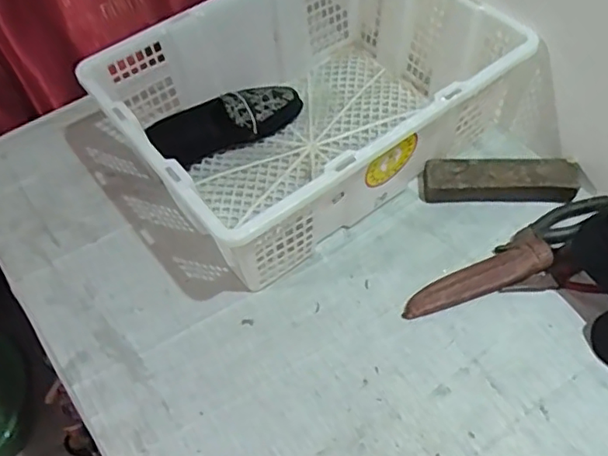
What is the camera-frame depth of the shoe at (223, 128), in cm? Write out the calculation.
Opposite edges: (158, 151), (298, 93)
Actual size across the view ≈ 22.0 cm
Apparent size = √((298 - 158)² + (151 - 93)²) = 152 px
Focal length ≈ 590 px
Distance from the camera = focal length · actual size / apparent size = 590 · 22.0 / 152 = 85.4 cm
